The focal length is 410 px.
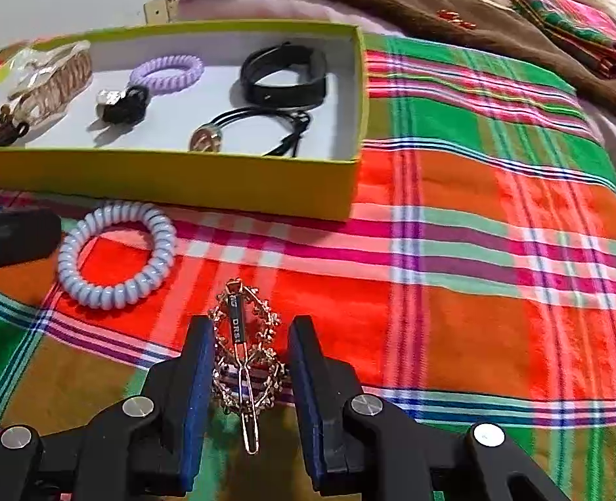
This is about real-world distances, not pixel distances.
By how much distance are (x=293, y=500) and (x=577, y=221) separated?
18.4 cm

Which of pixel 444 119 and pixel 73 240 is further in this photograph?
pixel 444 119

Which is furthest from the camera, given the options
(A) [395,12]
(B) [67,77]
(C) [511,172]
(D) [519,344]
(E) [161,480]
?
(A) [395,12]

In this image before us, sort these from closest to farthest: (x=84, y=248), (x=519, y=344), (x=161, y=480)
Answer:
(x=161, y=480) → (x=519, y=344) → (x=84, y=248)

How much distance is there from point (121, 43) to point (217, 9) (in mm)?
235

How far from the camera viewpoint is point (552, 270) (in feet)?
0.523

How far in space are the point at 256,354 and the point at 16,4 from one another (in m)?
1.055

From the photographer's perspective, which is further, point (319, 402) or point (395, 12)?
point (395, 12)

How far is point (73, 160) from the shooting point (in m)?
0.161

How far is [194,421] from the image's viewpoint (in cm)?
7.7

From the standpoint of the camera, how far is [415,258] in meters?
0.165

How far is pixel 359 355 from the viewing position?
0.448 feet

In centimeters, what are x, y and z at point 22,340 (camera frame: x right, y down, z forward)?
(-11.4, 3.9, 13.1)

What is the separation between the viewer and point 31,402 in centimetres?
11.6

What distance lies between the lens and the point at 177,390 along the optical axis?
3.26 inches

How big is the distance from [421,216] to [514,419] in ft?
0.315

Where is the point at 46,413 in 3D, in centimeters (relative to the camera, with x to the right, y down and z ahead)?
(-9.1, 6.1, 11.5)

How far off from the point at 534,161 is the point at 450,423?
0.164 meters

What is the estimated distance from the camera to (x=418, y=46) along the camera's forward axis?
0.969 ft

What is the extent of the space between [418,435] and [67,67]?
0.941 feet

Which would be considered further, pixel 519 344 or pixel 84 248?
pixel 84 248

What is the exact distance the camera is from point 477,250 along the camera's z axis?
0.543 ft

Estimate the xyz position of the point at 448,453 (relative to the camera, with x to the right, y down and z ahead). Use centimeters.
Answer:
(3.1, 4.2, 7.3)
